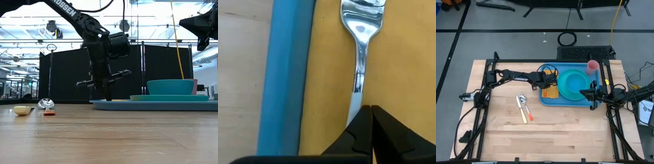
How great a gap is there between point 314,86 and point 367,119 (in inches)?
1.24

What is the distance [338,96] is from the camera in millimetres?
101

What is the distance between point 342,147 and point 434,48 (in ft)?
0.283

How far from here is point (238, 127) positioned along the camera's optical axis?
0.100 meters

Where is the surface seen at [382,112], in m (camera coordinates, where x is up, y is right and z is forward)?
(-0.015, 0.027, 0.093)

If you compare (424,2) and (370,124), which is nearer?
(370,124)

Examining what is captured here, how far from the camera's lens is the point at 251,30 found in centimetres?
10.0

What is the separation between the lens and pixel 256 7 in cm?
10.0

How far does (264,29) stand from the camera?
0.330 feet

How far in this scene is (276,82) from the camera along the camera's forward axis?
91mm

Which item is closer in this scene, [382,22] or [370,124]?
[370,124]

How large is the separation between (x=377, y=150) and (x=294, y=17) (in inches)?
2.84

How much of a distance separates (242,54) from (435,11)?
0.363ft

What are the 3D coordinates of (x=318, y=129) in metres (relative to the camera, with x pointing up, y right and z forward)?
(-0.024, -0.004, 0.100)

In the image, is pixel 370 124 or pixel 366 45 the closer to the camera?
pixel 370 124

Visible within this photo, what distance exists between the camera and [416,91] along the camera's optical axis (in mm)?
109

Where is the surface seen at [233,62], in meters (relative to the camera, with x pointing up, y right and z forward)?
(0.009, -0.045, 0.099)

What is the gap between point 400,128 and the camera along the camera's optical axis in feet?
0.241

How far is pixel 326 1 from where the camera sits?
9.8 centimetres

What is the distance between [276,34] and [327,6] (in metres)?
0.030
